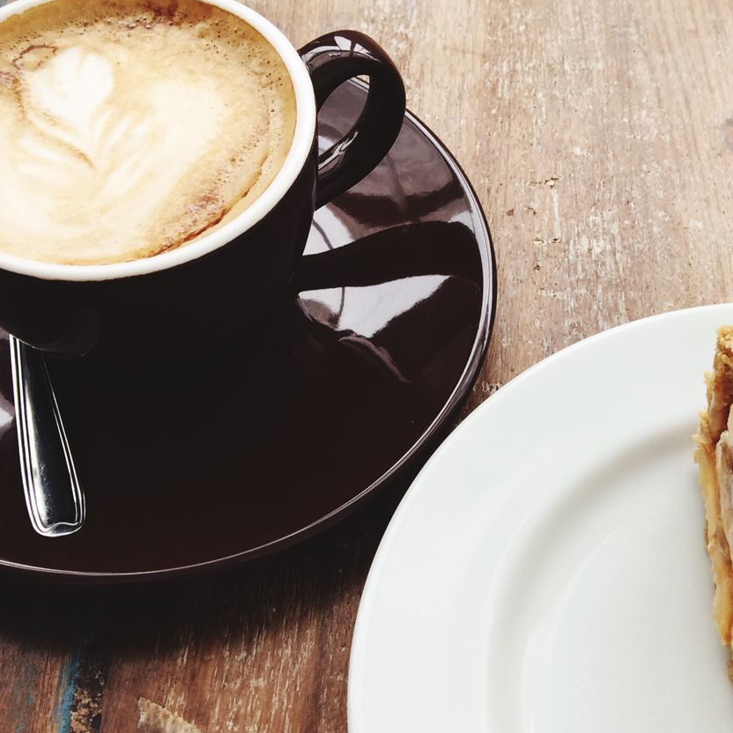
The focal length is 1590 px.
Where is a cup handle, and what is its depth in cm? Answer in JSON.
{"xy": [374, 115], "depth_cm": 39.2}
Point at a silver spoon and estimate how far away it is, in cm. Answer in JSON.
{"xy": [42, 447], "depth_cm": 37.5}
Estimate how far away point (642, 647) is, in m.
0.370
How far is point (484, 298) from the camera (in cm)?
40.2
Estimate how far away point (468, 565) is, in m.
0.369
